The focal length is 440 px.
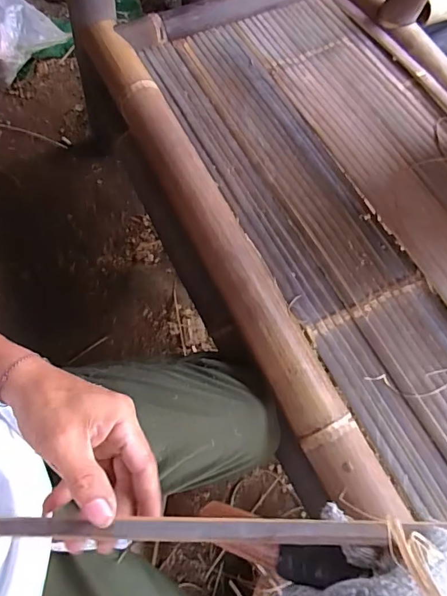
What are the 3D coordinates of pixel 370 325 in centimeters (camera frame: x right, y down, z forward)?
(17.5, 3.0, 55.9)

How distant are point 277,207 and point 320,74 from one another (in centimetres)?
25.6

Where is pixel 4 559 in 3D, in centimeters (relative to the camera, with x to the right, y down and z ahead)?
(-20.4, 24.1, 41.7)

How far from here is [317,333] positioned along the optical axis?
552mm

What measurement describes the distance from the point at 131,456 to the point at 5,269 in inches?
25.00

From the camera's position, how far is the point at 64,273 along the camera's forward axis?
83.6 cm

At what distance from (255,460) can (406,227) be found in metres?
0.357

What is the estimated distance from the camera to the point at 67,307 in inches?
31.97

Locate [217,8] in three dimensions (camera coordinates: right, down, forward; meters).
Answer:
(-0.009, -0.462, 0.674)

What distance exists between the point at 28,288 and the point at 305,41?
0.648 m

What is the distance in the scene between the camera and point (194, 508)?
2.448 feet

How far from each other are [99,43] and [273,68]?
10.58 inches

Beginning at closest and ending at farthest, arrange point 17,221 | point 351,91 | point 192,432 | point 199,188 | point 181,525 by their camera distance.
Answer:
point 181,525
point 192,432
point 199,188
point 351,91
point 17,221

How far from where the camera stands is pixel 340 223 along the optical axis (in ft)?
1.958

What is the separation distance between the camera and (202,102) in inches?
24.85

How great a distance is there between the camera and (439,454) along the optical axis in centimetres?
52.7

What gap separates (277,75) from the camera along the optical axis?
2.194 ft

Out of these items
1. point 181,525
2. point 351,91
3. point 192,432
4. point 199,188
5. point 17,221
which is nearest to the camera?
point 181,525

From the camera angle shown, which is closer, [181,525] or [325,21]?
[181,525]

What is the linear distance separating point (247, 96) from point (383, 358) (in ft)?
1.354

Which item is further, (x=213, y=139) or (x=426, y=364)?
(x=213, y=139)

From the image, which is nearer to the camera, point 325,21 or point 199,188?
point 199,188

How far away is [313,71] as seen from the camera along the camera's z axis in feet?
2.240
